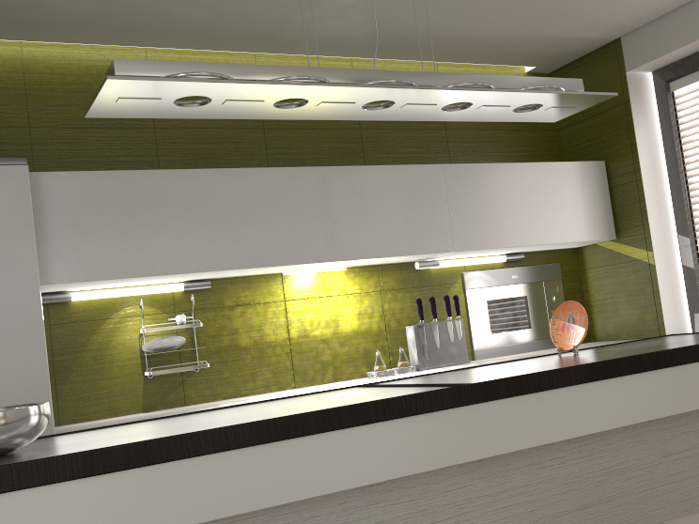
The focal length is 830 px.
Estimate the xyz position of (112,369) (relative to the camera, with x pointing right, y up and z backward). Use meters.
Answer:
(-1.00, -0.45, -3.54)

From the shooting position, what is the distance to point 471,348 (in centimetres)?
435

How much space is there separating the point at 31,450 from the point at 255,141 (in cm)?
226

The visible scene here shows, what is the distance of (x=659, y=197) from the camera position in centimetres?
434

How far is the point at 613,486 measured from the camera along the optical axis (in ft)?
8.51

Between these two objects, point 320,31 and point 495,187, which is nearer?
point 320,31

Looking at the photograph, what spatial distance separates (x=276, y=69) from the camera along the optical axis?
2.36 meters

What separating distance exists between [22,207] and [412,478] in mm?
1729

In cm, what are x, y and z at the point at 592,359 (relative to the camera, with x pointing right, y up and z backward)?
(76, -30, -257)

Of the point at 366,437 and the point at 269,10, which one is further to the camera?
the point at 269,10

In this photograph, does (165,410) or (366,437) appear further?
(165,410)

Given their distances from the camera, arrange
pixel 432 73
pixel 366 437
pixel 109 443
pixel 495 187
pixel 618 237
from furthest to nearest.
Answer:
1. pixel 618 237
2. pixel 495 187
3. pixel 432 73
4. pixel 366 437
5. pixel 109 443

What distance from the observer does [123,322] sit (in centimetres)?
358

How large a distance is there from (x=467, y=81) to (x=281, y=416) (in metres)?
1.27

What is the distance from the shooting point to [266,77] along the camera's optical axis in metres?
2.34

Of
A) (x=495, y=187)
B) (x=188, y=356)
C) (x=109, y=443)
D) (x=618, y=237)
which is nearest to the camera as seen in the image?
(x=109, y=443)

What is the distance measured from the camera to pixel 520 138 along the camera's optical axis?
15.4ft

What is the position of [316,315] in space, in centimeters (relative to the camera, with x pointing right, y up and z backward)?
(-16, -26, -398)

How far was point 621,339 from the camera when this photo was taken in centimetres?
450

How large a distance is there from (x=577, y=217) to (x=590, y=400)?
2.18 m

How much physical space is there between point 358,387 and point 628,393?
84cm

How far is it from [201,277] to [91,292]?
0.46 metres

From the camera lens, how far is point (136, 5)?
3.25 meters
